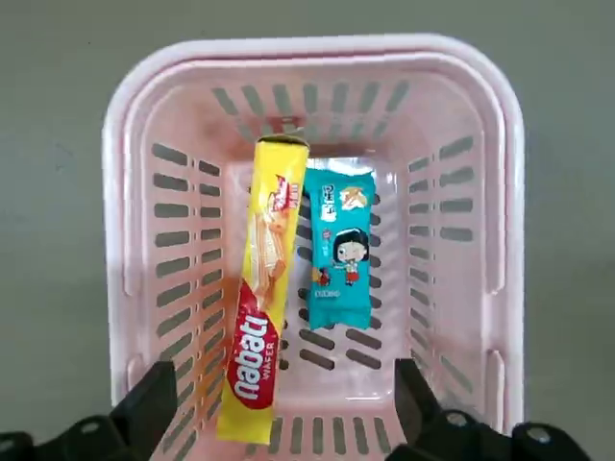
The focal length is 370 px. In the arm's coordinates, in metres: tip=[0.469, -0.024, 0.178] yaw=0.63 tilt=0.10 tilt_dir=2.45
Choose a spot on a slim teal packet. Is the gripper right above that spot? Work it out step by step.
Slim teal packet: at (338, 247)
Spot straight below the gripper: (304, 290)
Offset right in the image ≈ 0.029 m
Offset up in the image ≈ 0.041 m
Image right, in the arm's axes = (cos(yaw), sin(yaw)) = (cos(0.63), sin(0.63)) = (0.808, 0.589)
Image up, in the arm's axes = (-sin(yaw), cos(yaw)) = (-0.589, 0.808)
Move = offset right × image right + offset up × image up = 0.029 × (0.808, 0.589) + 0.041 × (-0.589, 0.808) = (-0.001, 0.050) m
Target = tip + move = (0.469, -0.024) + (-0.001, 0.050) = (0.468, 0.026) m
Distance to move = √((-0.001)² + 0.050²) = 0.050 m
Lined up (within 0.02 m)? 0.050 ≥ 0.02, so no
